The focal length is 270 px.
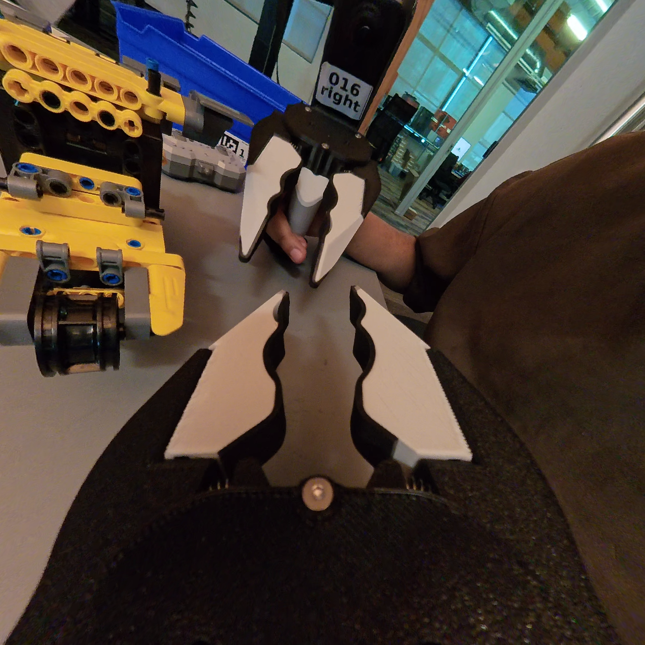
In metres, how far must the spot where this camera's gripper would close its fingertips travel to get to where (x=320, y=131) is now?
0.141

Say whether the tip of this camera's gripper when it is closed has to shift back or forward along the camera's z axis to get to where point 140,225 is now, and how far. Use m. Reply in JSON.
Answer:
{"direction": "back", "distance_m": 0.021}

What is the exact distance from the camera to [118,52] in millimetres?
2613

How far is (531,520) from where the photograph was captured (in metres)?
0.052

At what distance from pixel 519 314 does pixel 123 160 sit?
29.6cm

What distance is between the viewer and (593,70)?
6.885ft

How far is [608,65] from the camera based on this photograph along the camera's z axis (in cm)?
207.0

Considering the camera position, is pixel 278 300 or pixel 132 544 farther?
pixel 278 300

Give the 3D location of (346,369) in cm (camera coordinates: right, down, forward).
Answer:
(2.1, 4.3, 24.5)

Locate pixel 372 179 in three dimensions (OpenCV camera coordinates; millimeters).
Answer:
(38, -108, 206)

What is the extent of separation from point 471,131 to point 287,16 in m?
3.348

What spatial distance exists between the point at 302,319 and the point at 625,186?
280 mm

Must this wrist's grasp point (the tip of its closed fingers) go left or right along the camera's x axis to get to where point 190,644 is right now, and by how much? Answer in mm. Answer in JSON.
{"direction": "left", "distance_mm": 18}

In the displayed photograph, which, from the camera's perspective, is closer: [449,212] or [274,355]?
[274,355]

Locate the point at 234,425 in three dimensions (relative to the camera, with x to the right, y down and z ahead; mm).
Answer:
(-22, 26, 69)

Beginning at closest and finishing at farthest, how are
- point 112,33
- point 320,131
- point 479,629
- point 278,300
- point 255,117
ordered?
point 479,629, point 278,300, point 320,131, point 255,117, point 112,33

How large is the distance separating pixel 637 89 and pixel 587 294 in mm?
3503

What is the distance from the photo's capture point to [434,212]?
14.998 feet

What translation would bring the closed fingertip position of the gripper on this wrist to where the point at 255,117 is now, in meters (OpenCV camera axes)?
(-0.086, -0.249, 0.195)

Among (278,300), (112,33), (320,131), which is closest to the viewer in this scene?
(278,300)

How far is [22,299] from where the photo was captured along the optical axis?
0.286ft

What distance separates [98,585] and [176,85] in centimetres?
19.1

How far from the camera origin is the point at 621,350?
174mm

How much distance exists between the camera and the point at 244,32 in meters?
4.258

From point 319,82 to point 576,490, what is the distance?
12.91 inches

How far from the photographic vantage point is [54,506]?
10.9 centimetres
